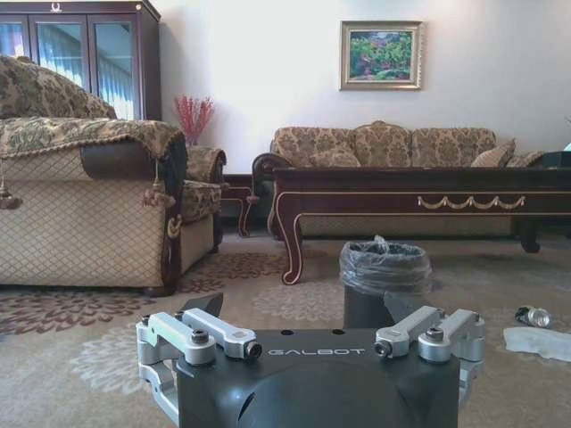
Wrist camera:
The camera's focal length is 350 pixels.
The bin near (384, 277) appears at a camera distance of 0.89 meters.
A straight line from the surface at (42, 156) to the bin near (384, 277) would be 1.16 meters long.
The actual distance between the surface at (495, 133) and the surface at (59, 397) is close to 3.96 meters.
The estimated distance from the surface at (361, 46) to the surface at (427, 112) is 0.92 meters.
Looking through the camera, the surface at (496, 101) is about 3.45 meters away.
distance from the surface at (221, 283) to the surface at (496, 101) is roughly 3.35 meters
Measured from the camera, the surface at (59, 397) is 0.73 meters away.
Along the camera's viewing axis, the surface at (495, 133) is 3.48 meters out.
